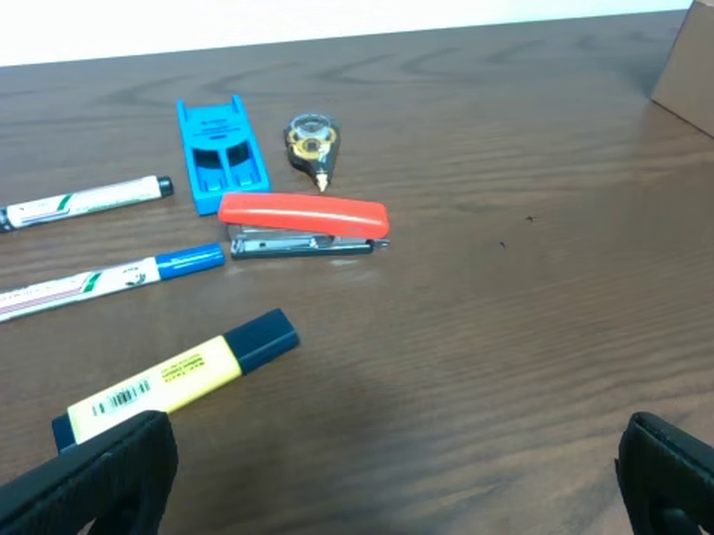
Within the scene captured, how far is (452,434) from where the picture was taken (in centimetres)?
23.3

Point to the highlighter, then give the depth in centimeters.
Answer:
[176,378], 24.1 centimeters

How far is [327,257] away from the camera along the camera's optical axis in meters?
0.319

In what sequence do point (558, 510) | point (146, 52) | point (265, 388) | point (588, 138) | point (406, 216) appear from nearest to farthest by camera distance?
point (558, 510)
point (265, 388)
point (406, 216)
point (588, 138)
point (146, 52)

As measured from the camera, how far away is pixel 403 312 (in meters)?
0.286

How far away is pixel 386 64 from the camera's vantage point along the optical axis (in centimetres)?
53.3

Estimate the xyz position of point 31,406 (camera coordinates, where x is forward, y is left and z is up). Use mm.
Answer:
(247, 158, -68)

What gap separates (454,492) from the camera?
21.4 centimetres

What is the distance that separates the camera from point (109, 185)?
37.5 cm

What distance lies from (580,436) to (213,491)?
0.175 meters

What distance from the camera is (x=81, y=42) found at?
0.524 metres

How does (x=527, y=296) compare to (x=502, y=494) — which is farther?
(x=527, y=296)

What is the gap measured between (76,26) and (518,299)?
0.520 metres

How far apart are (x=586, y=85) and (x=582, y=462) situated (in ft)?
1.414

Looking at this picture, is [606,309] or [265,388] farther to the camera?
[606,309]

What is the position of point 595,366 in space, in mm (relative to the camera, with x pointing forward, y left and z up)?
(259, -133, -55)

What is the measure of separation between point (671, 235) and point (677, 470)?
0.322 metres

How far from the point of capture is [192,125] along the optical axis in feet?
1.268
